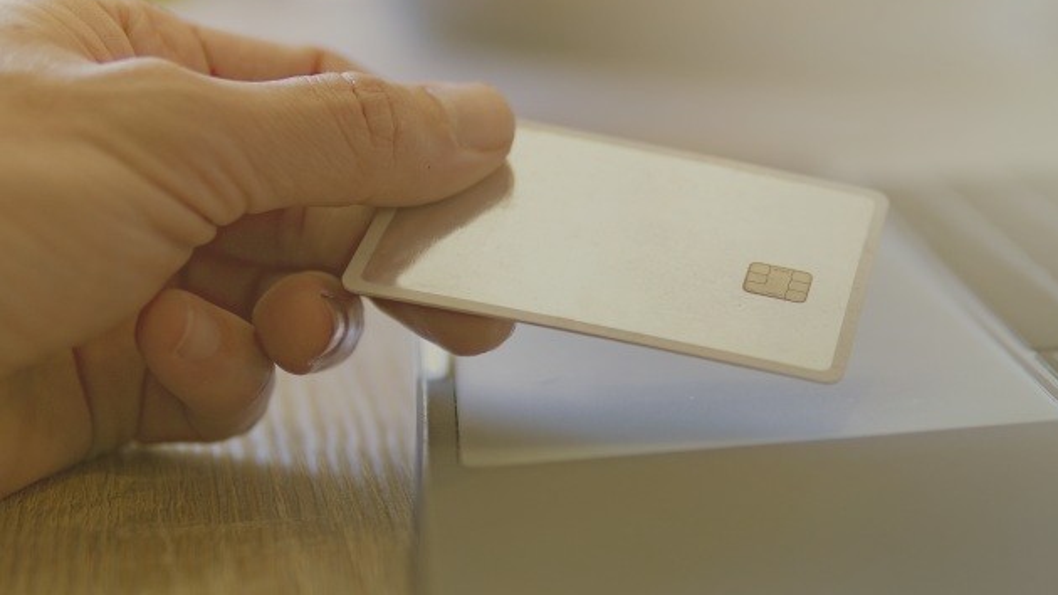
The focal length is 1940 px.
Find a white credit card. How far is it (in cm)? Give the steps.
Position in the image: (640, 254)
Endpoints: (368, 229), (867, 269)
Apparent span = sqrt((867 - 368)^2 + (269 - 229)^2) = 501 px
Actual span ≈ 8.4 cm
Depth = focal length * actual span / apparent span = 1940 * 8.4 / 501 = 32.5 cm
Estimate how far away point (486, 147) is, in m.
0.333
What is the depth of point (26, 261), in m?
0.308
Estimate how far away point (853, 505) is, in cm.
28.7
